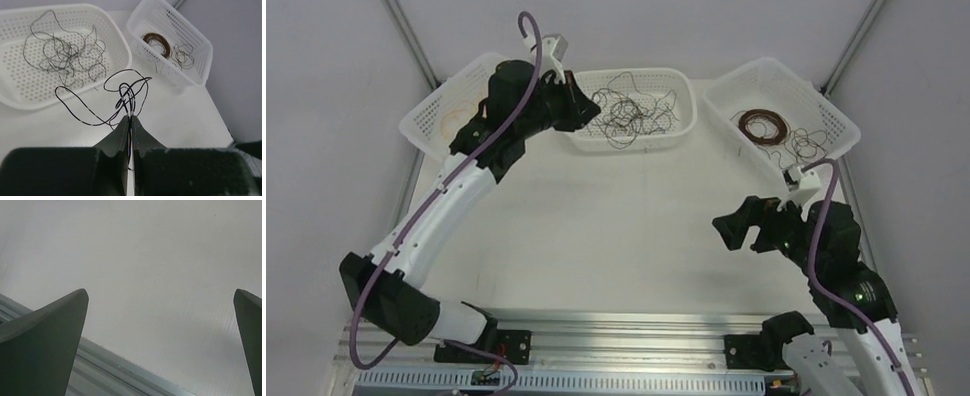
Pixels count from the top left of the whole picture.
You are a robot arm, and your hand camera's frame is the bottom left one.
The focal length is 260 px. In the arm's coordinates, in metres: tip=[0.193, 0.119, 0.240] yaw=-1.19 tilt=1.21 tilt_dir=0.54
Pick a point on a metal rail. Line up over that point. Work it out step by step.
Metal rail: pixel (128, 373)
Where the gripper would land: (224, 323)
Offset right in the image ≈ -0.153 m
Offset up in the image ≈ -0.072 m
Image right, in the arm's axes = (cos(yaw), sin(yaw)) = (cos(-1.19), sin(-1.19)) = (0.372, -0.928)
Image up, in the arm's axes = (-sin(yaw), cos(yaw)) = (0.928, 0.372)
Move = offset right × image right + offset up × image up = -0.153 × (0.372, -0.928) + (-0.072) × (0.928, 0.372) = (-0.124, 0.115) m
New position = tip + move = (0.193, 0.119) + (-0.124, 0.115) = (0.069, 0.234) m
Distance to move = √((-0.124)² + 0.115²) = 0.169 m
Lined up before moving (within 0.02 m)? 0.169 ≥ 0.02, so no
